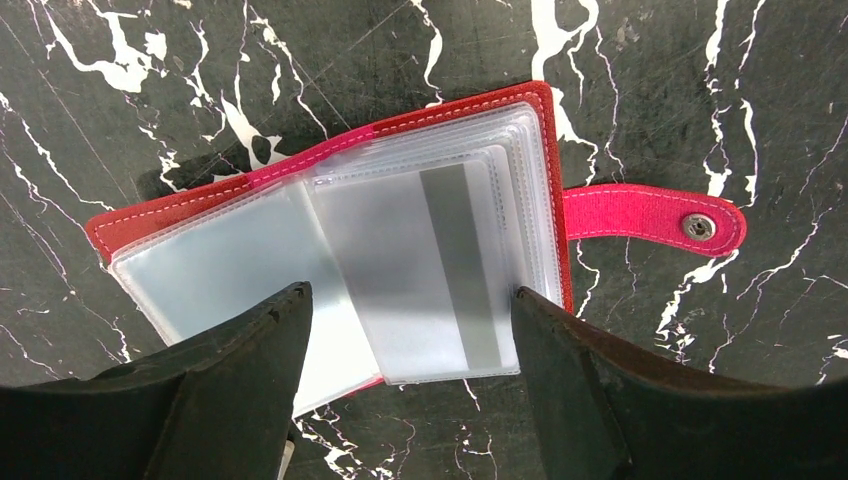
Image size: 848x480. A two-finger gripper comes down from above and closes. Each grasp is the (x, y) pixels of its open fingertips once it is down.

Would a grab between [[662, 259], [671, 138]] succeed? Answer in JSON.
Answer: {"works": true}

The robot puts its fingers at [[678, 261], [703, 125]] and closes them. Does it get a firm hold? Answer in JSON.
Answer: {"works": true}

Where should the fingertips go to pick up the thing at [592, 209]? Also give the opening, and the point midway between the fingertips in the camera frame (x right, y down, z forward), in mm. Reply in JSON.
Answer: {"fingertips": [[655, 273], [664, 122]], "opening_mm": 61, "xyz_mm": [87, -14, 153]}

